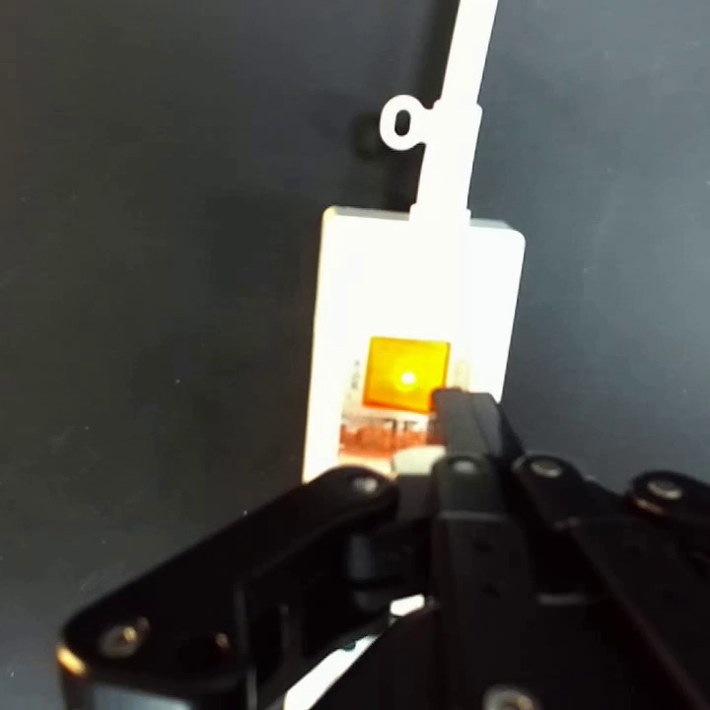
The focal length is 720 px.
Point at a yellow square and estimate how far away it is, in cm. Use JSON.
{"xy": [407, 363], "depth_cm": 18.5}
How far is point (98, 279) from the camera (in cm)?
21.7
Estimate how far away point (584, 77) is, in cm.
20.2
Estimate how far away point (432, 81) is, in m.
0.201
